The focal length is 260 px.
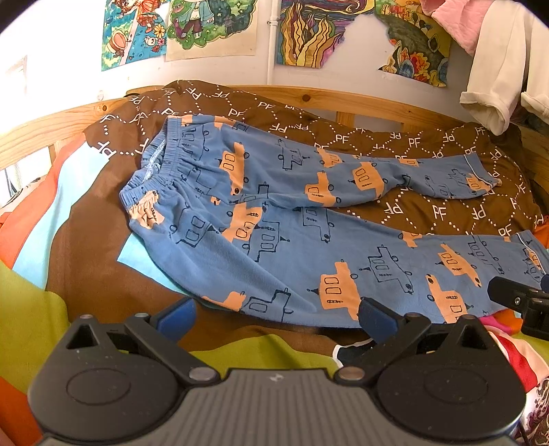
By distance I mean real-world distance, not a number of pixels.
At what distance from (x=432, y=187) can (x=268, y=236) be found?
0.995 ft

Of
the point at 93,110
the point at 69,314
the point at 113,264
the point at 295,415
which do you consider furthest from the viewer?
the point at 93,110

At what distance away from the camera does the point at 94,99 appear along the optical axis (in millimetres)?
576

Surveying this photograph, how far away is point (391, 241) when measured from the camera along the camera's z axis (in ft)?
1.084

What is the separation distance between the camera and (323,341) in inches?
7.59

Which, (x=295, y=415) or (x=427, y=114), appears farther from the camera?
(x=427, y=114)

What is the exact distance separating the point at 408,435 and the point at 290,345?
0.487ft

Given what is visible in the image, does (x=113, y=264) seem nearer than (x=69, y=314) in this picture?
No

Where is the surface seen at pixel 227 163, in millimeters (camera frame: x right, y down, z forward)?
(-73, -109, 358)

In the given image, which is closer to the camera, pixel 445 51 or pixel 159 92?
pixel 159 92

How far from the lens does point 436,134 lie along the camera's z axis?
502 mm

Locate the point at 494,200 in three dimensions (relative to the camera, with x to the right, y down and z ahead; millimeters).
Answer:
(411, -71, 348)

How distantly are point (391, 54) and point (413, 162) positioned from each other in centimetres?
35.8

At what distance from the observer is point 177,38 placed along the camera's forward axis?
0.502 m

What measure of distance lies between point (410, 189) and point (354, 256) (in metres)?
0.189

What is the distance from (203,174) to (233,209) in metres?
0.064

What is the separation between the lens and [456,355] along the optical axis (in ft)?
0.185

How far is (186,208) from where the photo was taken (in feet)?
0.860

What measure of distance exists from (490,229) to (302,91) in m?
0.513

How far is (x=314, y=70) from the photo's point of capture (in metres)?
0.568

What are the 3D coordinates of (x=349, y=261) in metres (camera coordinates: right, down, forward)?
(0.085, 0.027, 0.295)

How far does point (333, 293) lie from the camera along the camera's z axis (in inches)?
10.00

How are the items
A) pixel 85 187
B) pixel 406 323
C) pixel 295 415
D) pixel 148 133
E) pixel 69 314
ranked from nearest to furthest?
pixel 295 415
pixel 406 323
pixel 69 314
pixel 85 187
pixel 148 133
